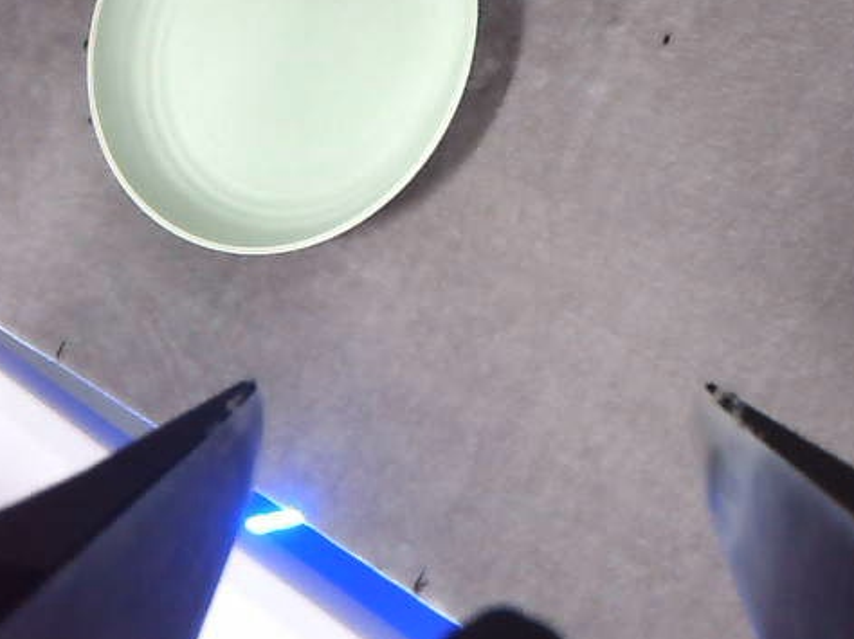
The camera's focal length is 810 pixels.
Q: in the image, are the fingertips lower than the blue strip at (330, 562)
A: no
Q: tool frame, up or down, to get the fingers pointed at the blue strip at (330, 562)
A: down
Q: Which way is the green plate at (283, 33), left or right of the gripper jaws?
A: left
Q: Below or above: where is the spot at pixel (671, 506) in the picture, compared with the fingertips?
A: below
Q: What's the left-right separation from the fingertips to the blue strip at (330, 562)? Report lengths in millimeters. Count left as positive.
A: 71
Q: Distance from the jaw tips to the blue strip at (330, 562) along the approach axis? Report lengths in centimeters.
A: 17.9
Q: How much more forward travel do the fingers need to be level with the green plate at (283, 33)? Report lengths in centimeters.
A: 29.6
